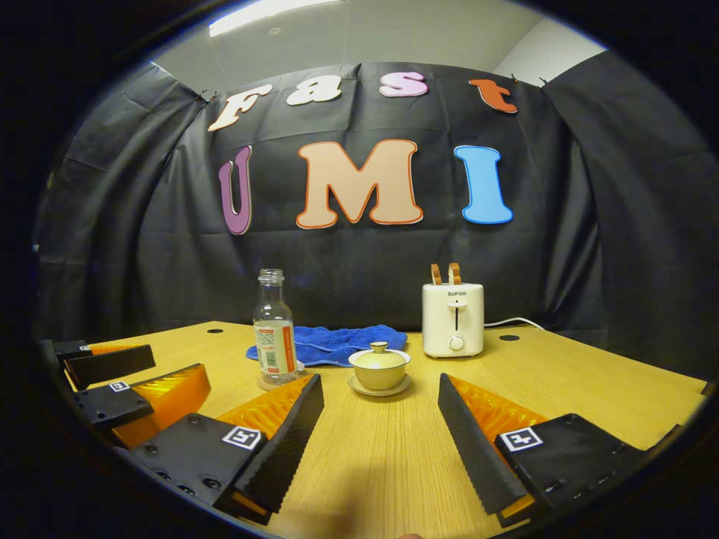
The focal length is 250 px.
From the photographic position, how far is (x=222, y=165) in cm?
74.6

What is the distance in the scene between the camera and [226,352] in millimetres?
479

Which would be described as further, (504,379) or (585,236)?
(585,236)

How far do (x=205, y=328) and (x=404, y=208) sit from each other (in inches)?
31.49

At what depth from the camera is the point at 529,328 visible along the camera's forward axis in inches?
22.74

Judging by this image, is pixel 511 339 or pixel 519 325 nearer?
pixel 511 339

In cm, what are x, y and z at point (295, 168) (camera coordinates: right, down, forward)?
(-21.5, -36.9, 69.3)

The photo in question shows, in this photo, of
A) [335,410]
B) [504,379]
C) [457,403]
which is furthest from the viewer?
[504,379]

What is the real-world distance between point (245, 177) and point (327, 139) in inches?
11.68

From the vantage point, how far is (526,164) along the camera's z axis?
0.594 metres

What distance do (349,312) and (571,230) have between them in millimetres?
792

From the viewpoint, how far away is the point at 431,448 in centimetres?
17.0

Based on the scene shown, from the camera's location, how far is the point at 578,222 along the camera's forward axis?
1.712ft

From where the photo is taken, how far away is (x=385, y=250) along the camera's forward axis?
68.0cm

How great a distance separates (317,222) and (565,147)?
3.225ft

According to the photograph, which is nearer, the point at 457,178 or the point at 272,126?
the point at 457,178

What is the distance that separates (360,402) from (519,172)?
0.841m

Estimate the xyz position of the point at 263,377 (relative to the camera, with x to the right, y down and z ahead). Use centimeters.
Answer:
(-16.3, 19.7, 33.3)

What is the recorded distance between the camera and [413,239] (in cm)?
66.9

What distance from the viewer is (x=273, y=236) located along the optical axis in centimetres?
71.9

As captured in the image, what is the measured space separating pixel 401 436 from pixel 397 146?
79.6 centimetres

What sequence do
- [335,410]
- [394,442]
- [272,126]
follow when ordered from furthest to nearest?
[272,126]
[335,410]
[394,442]

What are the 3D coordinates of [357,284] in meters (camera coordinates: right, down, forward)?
(-0.006, 0.049, 0.704)
